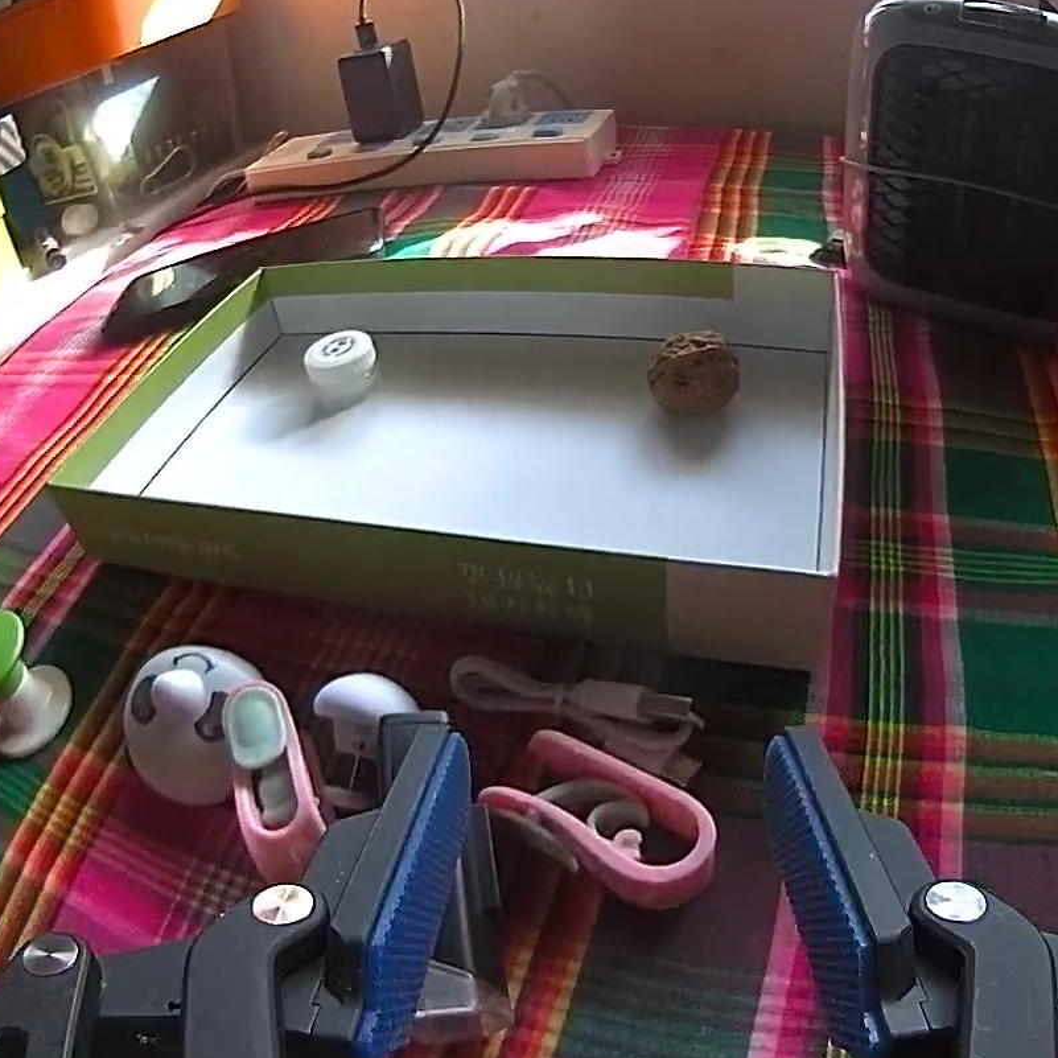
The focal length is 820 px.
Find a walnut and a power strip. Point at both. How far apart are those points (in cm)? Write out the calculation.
Walnut: pixel (692, 374), depth ≈ 25.4 cm
Power strip: pixel (560, 141), depth ≈ 44.1 cm
Offset across the image ≈ 19.2 cm
Depth offset = 44.1 - 25.4 = 18.7 cm
Total distance = √(offset across the image² + depth offset²) = √(19.2² + 18.7²) = 26.8 cm
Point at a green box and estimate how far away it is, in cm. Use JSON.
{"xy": [509, 476], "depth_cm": 25.5}
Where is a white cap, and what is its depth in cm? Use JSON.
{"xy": [340, 362], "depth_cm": 28.1}
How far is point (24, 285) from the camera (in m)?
0.474
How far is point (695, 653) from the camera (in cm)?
19.6
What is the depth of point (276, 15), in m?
0.567
